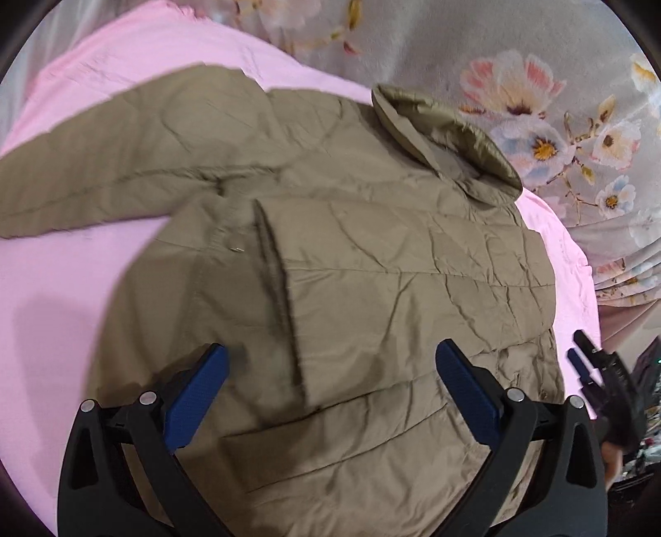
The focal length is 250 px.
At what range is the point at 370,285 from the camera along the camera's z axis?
16.1 cm

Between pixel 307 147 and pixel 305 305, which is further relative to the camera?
pixel 307 147

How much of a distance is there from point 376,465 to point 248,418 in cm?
7.8

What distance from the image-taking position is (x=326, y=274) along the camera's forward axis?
0.15m

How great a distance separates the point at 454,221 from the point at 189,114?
27.8 centimetres

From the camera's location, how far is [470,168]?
0.33 meters

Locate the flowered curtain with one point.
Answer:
(537, 62)

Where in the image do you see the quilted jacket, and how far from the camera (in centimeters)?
(372, 289), 16.0 centimeters

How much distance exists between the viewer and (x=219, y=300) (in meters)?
0.12

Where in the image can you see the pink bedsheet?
[74,289]

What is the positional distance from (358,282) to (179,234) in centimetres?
11.2

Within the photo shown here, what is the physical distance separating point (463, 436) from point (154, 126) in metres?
0.33

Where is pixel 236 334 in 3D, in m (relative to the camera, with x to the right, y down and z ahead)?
(-0.045, 0.033, 0.114)

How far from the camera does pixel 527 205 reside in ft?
1.50

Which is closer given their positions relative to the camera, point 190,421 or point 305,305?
point 190,421

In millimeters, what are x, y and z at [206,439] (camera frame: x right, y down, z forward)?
(-56, 78, 85)

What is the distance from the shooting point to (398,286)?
0.17 m

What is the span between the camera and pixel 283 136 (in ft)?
0.66

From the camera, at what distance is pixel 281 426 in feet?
0.35

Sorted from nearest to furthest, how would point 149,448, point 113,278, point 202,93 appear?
point 149,448 → point 113,278 → point 202,93
